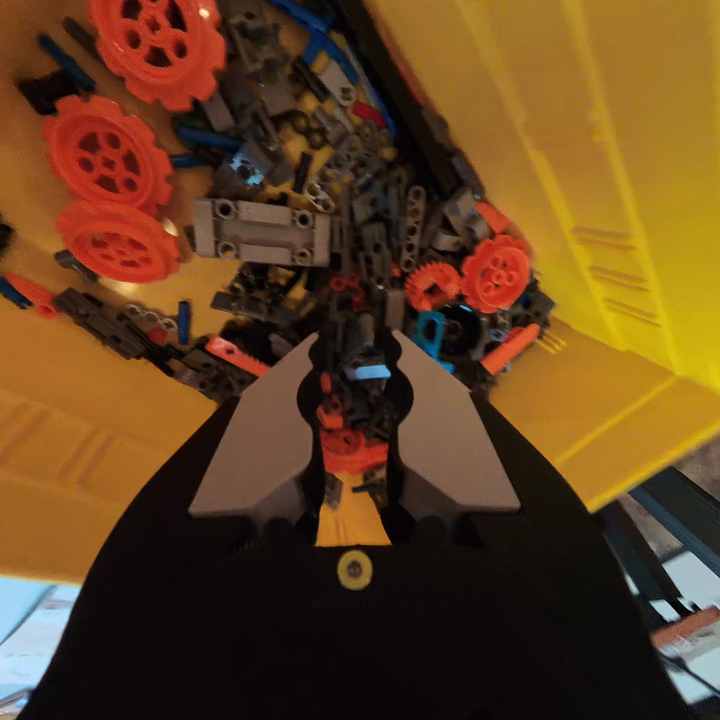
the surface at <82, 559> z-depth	3.9 in
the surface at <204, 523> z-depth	2.4 in
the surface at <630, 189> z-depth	3.6 in
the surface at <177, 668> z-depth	1.6 in
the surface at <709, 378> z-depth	5.3 in
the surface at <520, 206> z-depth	5.4 in
